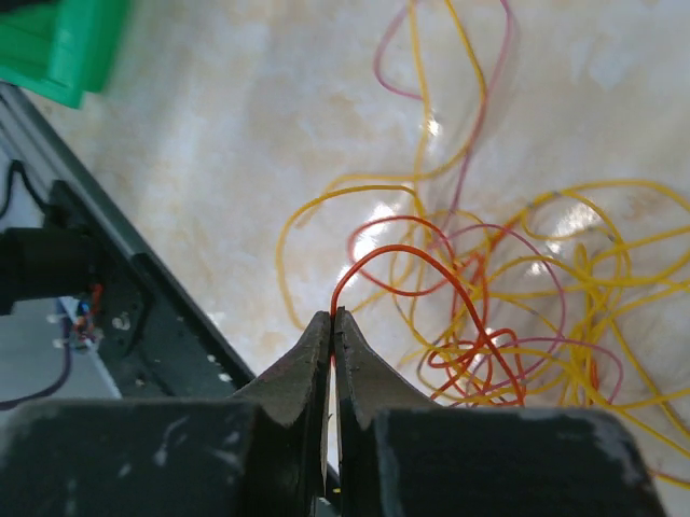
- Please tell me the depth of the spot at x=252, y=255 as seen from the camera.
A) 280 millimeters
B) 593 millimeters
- A
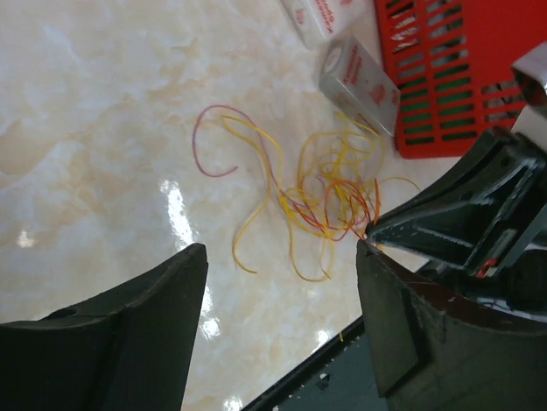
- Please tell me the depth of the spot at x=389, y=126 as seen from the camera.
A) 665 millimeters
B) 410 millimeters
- B
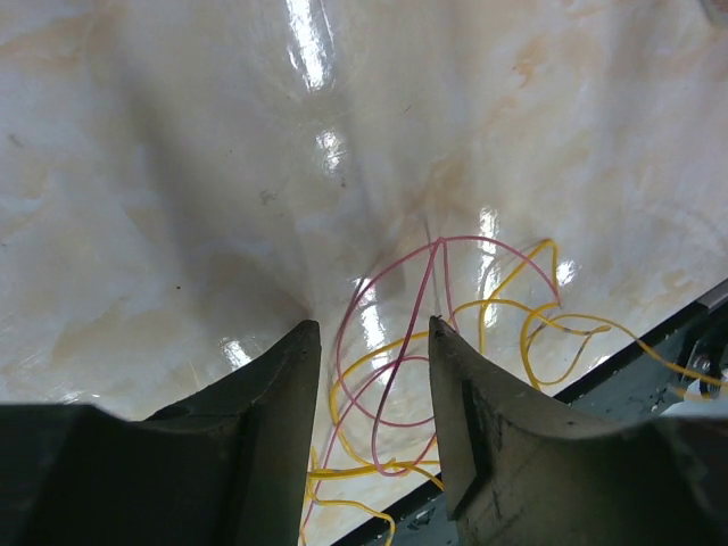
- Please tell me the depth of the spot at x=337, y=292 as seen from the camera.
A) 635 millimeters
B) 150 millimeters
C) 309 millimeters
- B
